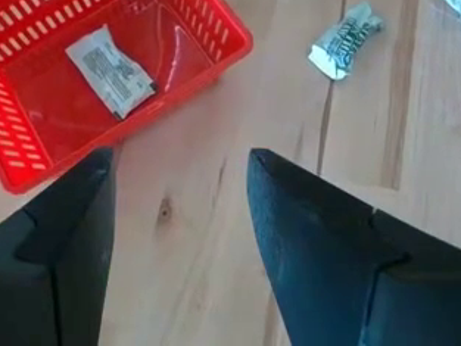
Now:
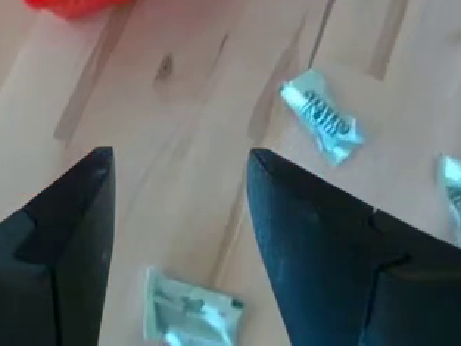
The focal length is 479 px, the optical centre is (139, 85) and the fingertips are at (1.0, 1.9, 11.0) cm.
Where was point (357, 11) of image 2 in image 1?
[356, 116]
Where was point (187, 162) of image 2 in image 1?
[207, 311]
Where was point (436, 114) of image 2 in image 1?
out of view
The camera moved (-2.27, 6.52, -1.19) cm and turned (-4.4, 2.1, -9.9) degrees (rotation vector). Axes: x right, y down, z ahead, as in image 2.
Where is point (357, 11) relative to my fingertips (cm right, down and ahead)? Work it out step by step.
In image 1: (356, 116)
Lens distortion: small
Corrected for the turn = (356, 116) rotated by (4.4, -2.1, 9.9) degrees = (329, 114)
Parallax in y = 114 - 11 = 103 px
Pixels from centre = 114 - 85 = 29 px
Depth = (focal length * move down - pixels from centre * move ahead) / parallax = (479 * 6.52 - 29 * (-1.19)) / 103 = (3123.08 - (-34.51)) / 103 = 3157.59 / 103 = 30.7 cm
Right of the camera = (x - centre x) * depth / focal length = (357 - 139) * 30.7 / 479 = 14.0 cm
Down from the camera = (y - centre y) * depth / focal length = (11 - 85) * 30.7 / 479 = -4.7 cm
Offset = (right, down, depth) - fingertips = (14.0, -4.7, 30.7) - (1.0, 1.9, 11.0) = (13.0, -6.6, 19.7) cm
Would closing now pinch that exact spot? no
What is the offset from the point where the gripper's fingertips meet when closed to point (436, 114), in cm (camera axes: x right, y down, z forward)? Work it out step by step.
In image 1: out of view, so can't triangulate
Depth ≈ 28.5 cm
Right of the camera ≈ 17.9 cm
Down from the camera ≈ 1.7 cm
Offset = (right, down, depth) - fingertips = (17.9, 1.7, 28.5) - (1.0, 1.9, 11.0) = (16.9, -0.2, 17.5) cm
Would closing now pinch that exact spot? no
